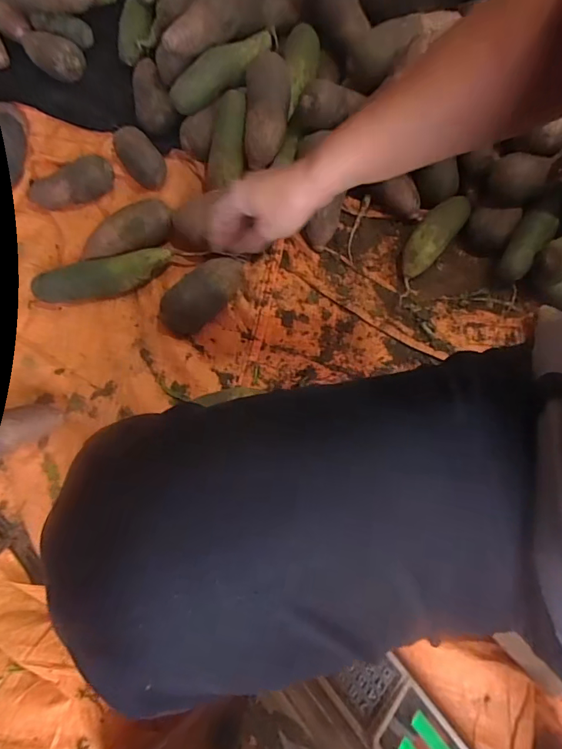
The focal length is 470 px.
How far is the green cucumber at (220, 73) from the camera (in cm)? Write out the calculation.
Endpoints: (171, 101), (271, 37)
Real size ≈ 19.1 cm
Apparent size = √((271 - 171)² + (101 - 37)²) = 119 px
Distance = focal length · real size / apparent size = 470 · 19.1 / 119 = 75.4 cm
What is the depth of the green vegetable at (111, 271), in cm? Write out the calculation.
Endpoints: (31, 289), (170, 264)
Real size ≈ 21.5 cm
Apparent size = √((170 - 31)² + (289 - 264)²) = 141 px
Distance = focal length · real size / apparent size = 470 · 21.5 / 141 = 71.7 cm
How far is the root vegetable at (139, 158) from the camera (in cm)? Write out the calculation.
Endpoints: (117, 129), (162, 186)
Real size ≈ 12.1 cm
Apparent size = √((162 - 117)² + (186 - 129)²) = 73 px
Distance = focal length · real size / apparent size = 470 · 12.1 / 73 = 77.9 cm
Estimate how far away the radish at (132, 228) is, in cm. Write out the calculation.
Endpoints: (86, 241), (171, 223)
Real size ≈ 13.6 cm
Apparent size = √((171 - 86)² + (241 - 223)²) = 87 px
Distance = focal length · real size / apparent size = 470 · 13.6 / 87 = 73.5 cm
